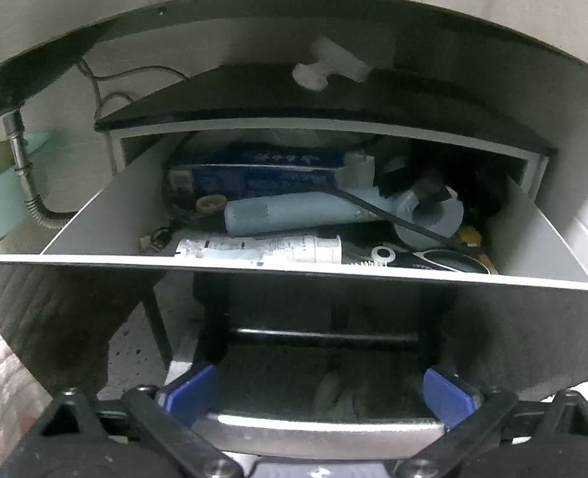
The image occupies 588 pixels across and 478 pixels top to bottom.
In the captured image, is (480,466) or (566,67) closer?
(480,466)

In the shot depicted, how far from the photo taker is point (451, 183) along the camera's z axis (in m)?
0.312

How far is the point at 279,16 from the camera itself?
0.502 meters

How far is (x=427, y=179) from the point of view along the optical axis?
0.298m

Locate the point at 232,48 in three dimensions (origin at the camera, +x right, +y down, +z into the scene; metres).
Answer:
(-0.116, -0.347, 0.545)

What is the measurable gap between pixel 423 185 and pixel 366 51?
0.348m

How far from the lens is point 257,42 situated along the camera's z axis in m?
0.537

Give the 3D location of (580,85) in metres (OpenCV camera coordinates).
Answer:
(0.268, -0.163, 0.217)

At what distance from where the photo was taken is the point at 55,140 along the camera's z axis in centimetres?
64.2

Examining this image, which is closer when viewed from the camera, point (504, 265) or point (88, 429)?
point (88, 429)

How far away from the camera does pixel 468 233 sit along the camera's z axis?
319 millimetres

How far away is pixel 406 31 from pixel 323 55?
25.0 cm

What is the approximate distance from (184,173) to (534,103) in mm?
401

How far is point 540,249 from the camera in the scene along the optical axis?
24.0 centimetres

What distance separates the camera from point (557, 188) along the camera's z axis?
272mm

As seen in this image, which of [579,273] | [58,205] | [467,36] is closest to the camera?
[579,273]

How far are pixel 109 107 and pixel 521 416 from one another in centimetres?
77.8

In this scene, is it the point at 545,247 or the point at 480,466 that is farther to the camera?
the point at 545,247

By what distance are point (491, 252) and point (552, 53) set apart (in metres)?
0.243

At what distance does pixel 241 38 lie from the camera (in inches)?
20.99

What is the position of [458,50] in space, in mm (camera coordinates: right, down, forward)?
(267, -332, 470)

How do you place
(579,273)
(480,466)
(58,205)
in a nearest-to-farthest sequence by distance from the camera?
(480,466) < (579,273) < (58,205)

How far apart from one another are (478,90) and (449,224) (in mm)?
275
